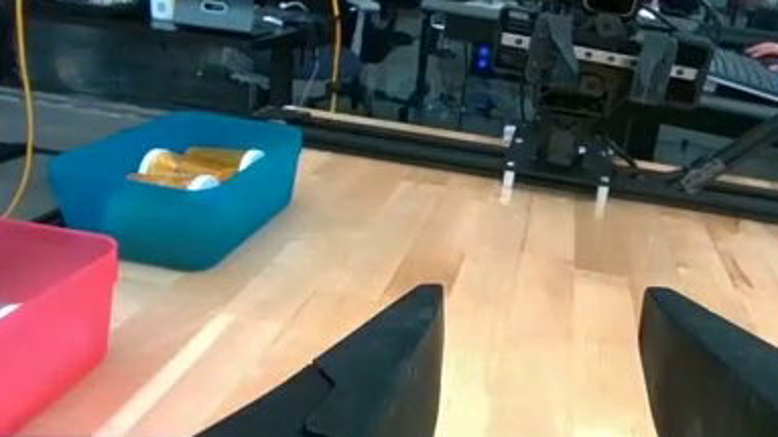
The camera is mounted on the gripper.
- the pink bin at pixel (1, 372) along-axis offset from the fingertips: 153 mm.
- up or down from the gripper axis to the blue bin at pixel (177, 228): Down.
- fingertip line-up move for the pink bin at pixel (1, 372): Left 230 mm and down 116 mm.
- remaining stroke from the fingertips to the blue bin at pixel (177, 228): 343 mm.
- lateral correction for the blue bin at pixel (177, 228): Left 235 mm.
